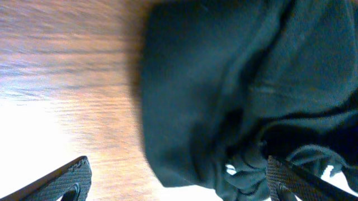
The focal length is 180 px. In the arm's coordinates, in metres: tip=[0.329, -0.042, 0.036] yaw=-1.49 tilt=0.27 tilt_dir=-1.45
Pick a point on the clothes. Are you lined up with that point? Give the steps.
Clothes: pixel (235, 83)
Going straight down, the gripper lands at: (161, 119)
Gap right in the image: about 0.051 m
Gap up in the image: about 0.029 m
Image right, in the arm's axes = (cos(yaw), sin(yaw)) = (cos(-1.49), sin(-1.49)) = (0.081, -0.997)
Image up, in the arm's axes = (-sin(yaw), cos(yaw)) = (0.997, 0.081)
Move = gap right * image right + gap up * image up = 0.051 * (0.081, -0.997) + 0.029 * (0.997, 0.081) = (0.033, -0.048) m
Goal = tip + move = (0.329, -0.042) + (0.033, -0.048) = (0.362, -0.090) m
Length of the move = sqrt(0.033^2 + (-0.048)^2) = 0.058 m
Lined up (within 0.02 m)? 0.058 >= 0.02, so no
